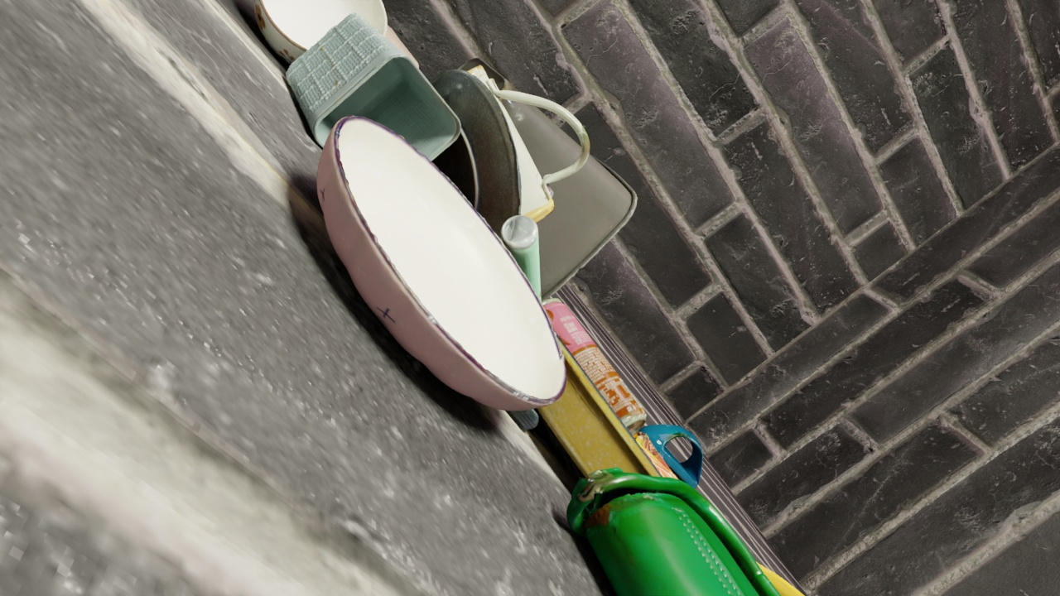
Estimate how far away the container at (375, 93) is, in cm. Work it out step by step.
Endpoints: (325, 33), (434, 158)
Actual size ~ 13.1 cm
Size in the image = sqrt((434 - 325)**2 + (158 - 33)**2) = 166 px
Focal length ~ 760 px
Distance = focal length * actual size / size in the image = 760 * 13.1 / 166 = 60.0 cm
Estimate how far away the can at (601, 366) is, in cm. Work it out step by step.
Endpoints: (547, 299), (641, 428)
Actual size ~ 15.2 cm
Size in the image = sqrt((641 - 547)**2 + (428 - 299)**2) = 160 px
Distance = focal length * actual size / size in the image = 760 * 15.2 / 160 = 72.2 cm
